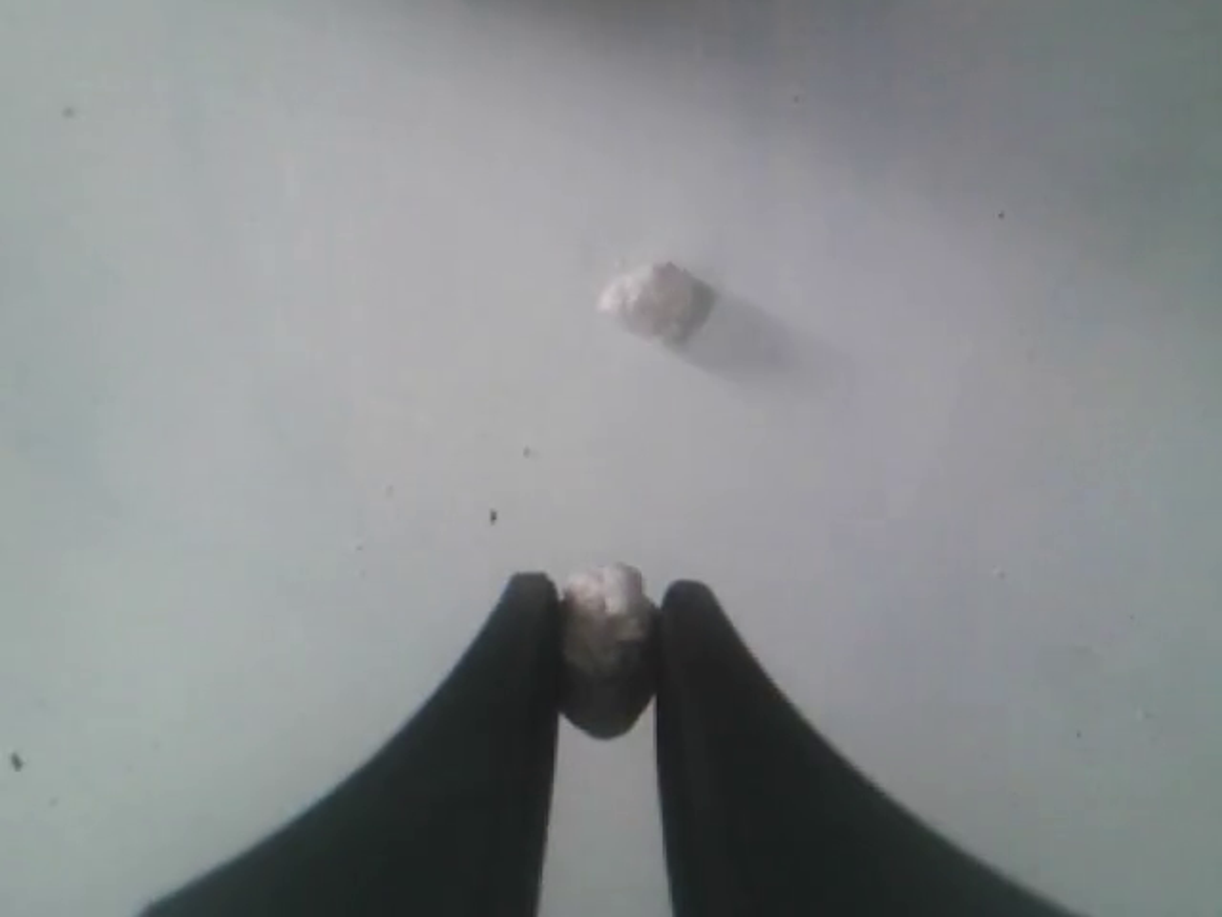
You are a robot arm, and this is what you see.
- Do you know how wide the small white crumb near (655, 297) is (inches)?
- around 0.8 in
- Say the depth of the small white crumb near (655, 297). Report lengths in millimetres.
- around 198 mm
